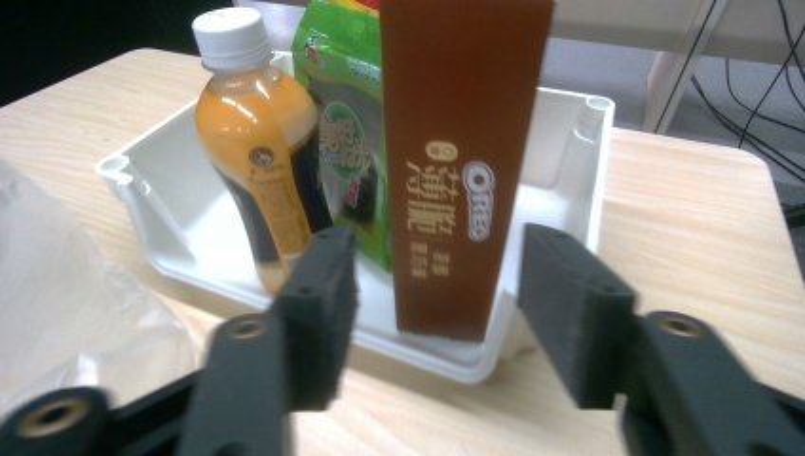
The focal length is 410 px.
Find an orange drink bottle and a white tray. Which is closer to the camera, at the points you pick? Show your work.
Orange drink bottle: pixel (251, 133), depth ≈ 18.8 cm
White tray: pixel (568, 162), depth ≈ 32.0 cm
Compare the depths: 18.8 < 32.0
Closer: orange drink bottle
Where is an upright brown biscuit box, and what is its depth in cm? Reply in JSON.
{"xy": [460, 143], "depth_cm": 15.6}
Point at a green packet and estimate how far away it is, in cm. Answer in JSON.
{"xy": [346, 113], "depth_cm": 25.4}
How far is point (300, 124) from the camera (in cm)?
20.0
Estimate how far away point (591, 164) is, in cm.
27.2
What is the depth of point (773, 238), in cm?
30.0
